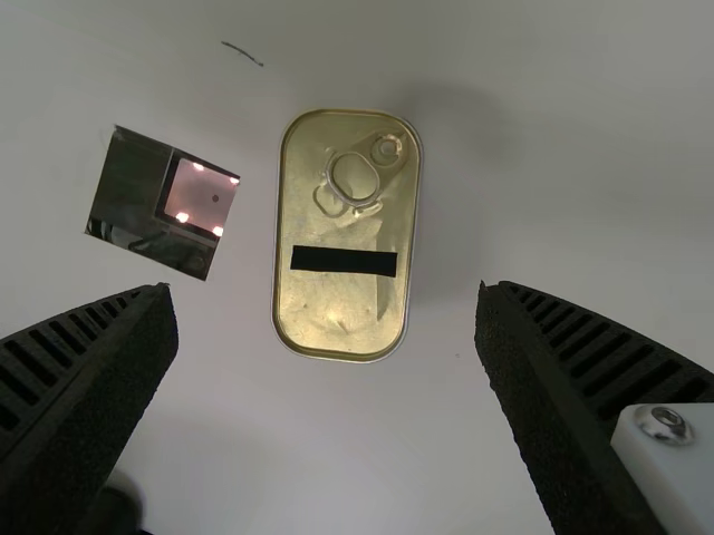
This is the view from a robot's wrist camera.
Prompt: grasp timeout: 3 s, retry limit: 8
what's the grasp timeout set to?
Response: The grasp timeout is 3 s.

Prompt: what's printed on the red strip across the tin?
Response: The strip across the tin is black, not red, and it has no visible print.

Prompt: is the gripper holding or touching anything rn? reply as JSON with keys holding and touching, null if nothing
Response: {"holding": null, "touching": null}

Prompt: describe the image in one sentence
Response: A gold-coloured ring-pull tin with a black strip across it lies on a pale surface next to a dark reflective square, with two dark ridged gripper fingers at the lower edges.

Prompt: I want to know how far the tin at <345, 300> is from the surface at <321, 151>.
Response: Approximately 0.060 meters.

